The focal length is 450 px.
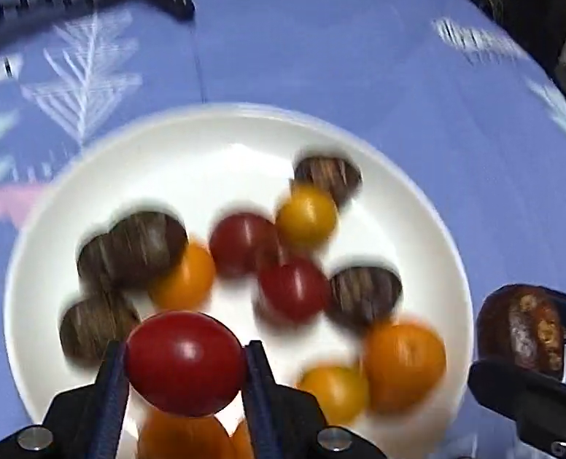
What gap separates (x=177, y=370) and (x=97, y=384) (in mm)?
19

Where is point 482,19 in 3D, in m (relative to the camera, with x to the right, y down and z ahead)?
(0.297, -0.291, 0.543)

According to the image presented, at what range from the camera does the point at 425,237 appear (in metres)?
0.274

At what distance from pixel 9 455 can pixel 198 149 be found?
24.7cm

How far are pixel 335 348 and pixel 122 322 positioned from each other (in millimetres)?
116

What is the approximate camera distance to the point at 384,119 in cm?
36.8

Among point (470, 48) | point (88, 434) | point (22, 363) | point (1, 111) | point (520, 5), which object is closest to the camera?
point (88, 434)

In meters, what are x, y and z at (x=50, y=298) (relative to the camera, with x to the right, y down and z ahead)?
(-0.122, 0.037, 0.213)

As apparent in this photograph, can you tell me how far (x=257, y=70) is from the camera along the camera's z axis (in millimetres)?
384

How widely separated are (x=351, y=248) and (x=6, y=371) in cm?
21.7

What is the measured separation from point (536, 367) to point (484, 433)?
5.70 inches

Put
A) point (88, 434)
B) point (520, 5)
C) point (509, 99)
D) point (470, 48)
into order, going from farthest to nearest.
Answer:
point (520, 5) → point (470, 48) → point (509, 99) → point (88, 434)

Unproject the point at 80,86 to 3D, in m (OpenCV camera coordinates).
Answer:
(-0.168, -0.126, 0.341)

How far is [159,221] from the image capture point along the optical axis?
20.3 cm

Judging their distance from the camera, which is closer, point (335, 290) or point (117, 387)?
point (117, 387)

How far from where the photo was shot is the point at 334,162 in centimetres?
28.5

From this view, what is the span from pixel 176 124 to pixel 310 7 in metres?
0.281

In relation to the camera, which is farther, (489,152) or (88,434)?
(489,152)

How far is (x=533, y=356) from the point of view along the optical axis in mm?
122

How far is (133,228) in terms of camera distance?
0.649 feet

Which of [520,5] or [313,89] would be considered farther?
[520,5]

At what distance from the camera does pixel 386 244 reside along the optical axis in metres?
0.284

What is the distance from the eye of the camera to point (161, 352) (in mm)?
102
